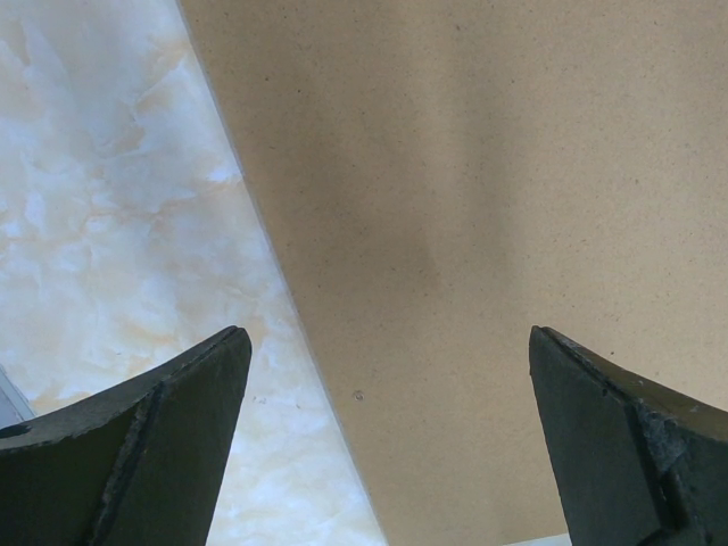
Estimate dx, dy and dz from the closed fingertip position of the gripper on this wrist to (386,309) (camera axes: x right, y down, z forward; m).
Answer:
(0.002, -0.004, 0.056)

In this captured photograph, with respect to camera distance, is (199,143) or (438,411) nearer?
(199,143)

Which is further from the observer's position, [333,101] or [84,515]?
[333,101]

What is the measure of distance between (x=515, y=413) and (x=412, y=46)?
0.530ft

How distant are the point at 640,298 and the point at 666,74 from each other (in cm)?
8.7

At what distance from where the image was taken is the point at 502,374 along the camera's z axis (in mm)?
215

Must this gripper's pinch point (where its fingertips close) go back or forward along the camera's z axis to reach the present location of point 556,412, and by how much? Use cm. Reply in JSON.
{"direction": "back", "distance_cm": 2.7}

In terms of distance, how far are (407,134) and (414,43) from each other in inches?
1.20

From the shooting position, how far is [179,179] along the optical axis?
18.9cm

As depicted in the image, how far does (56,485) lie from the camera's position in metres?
0.066

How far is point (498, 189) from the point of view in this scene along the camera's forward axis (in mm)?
184

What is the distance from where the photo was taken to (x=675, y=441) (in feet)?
0.231

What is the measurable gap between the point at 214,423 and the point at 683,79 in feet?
0.616

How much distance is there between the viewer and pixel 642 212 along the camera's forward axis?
0.605 ft

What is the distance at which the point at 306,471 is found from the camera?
0.240 meters

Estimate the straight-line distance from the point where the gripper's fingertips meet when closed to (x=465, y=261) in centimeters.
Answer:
6.2

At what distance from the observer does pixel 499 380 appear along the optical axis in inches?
8.49

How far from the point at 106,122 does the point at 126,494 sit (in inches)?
5.76

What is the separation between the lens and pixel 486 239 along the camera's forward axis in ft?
0.630

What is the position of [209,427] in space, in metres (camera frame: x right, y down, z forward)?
(-0.036, 0.037, 0.118)

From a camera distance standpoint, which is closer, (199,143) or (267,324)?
(199,143)

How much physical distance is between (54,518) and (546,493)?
231 millimetres

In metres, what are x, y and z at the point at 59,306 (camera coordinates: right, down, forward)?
(-0.128, 0.014, 0.213)

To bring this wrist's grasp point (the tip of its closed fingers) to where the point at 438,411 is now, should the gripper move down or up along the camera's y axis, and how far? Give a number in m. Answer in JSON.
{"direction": "down", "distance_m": 0.044}

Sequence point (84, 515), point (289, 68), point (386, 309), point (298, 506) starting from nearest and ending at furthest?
point (84, 515) < point (289, 68) < point (386, 309) < point (298, 506)

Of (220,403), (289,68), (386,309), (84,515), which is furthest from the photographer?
(386,309)

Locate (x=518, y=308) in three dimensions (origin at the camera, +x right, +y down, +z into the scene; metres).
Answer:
(0.064, 0.015, 0.202)
